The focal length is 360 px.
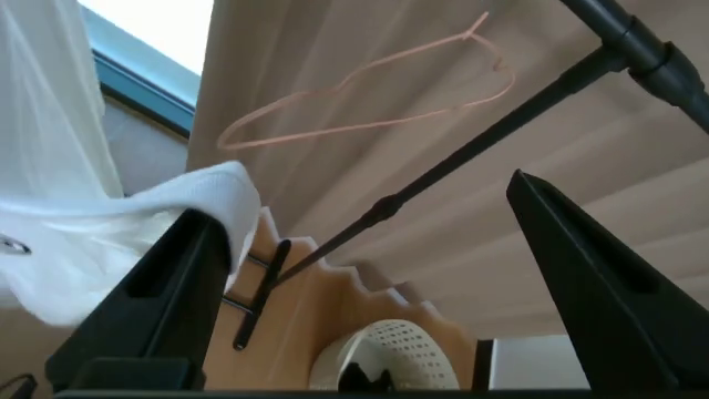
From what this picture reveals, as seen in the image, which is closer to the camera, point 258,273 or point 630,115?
point 630,115

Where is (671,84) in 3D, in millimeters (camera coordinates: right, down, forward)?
(275, -101, 310)

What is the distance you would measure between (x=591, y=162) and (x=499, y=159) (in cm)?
15.8

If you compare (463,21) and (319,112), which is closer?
(463,21)

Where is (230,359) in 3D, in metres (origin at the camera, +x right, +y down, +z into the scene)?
(-0.383, 0.492, 1.121)

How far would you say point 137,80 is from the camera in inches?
47.41

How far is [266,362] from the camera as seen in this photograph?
1166 mm

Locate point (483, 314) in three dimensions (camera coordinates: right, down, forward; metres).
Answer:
(0.501, 0.435, 1.395)

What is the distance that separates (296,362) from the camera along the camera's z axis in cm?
121.0

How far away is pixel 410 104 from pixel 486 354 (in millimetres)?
1246

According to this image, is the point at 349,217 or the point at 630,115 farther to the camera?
the point at 349,217

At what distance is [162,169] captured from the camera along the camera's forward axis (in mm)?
1204

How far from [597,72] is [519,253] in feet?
2.373

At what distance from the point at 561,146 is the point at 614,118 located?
0.092 meters

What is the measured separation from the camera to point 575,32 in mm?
494

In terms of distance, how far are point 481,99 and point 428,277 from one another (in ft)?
2.550

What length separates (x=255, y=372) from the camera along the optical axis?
44.92 inches

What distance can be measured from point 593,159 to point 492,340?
1106 mm

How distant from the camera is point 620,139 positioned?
60.5 cm

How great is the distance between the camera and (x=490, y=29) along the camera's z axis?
52.1 cm

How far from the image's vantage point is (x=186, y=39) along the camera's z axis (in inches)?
41.64

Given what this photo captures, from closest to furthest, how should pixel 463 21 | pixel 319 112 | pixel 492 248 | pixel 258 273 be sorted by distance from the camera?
pixel 463 21
pixel 319 112
pixel 492 248
pixel 258 273

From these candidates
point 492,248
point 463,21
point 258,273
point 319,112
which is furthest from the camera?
point 258,273
